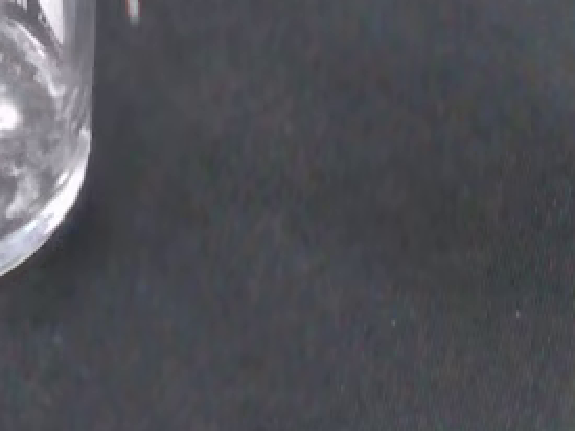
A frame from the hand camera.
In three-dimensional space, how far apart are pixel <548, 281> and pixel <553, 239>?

0.01 m

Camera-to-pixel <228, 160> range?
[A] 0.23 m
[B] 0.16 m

[A] 0.23 m

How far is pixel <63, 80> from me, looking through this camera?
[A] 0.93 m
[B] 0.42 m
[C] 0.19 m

[C] 0.19 m

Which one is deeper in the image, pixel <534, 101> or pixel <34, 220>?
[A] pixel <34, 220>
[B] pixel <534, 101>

[B] pixel <534, 101>

